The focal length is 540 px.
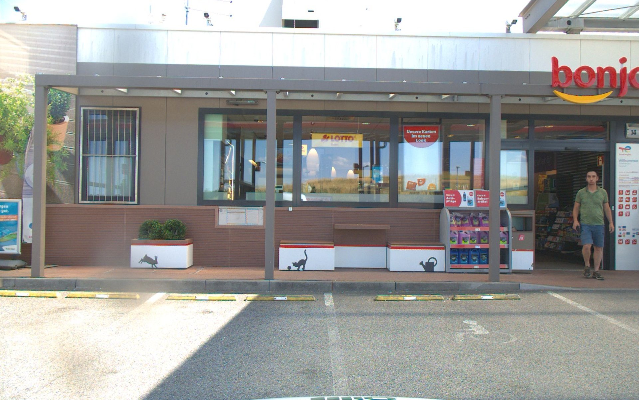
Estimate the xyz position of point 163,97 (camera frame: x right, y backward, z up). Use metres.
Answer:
(-3.04, -10.17, 1.79)

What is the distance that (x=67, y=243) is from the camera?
10.0 meters

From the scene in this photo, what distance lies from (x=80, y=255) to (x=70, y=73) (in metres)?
3.27

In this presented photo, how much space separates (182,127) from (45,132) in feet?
7.92

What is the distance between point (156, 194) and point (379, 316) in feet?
17.5

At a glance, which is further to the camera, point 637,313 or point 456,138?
point 456,138

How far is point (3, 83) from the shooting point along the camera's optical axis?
1006 centimetres

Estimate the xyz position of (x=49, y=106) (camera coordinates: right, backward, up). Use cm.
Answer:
(-513, -1000, 160)

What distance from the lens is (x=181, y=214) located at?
10073 mm

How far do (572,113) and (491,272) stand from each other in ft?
11.9

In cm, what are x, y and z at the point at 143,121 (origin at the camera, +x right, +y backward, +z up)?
(-339, -1010, 134)

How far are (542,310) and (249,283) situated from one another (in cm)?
428

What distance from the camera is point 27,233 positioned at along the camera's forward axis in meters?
9.67

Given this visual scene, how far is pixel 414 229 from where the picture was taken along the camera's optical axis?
33.5ft

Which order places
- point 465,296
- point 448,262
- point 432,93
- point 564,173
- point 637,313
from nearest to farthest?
1. point 637,313
2. point 465,296
3. point 432,93
4. point 448,262
5. point 564,173

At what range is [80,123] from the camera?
33.2 ft

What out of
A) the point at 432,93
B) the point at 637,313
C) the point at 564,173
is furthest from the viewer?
the point at 564,173

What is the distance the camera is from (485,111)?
10.4 m

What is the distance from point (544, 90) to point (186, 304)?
6443 millimetres

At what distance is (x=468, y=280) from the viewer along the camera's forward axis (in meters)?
8.70

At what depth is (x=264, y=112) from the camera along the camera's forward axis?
33.6 feet

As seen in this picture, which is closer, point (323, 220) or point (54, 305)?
point (54, 305)

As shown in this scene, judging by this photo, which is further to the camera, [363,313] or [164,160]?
[164,160]
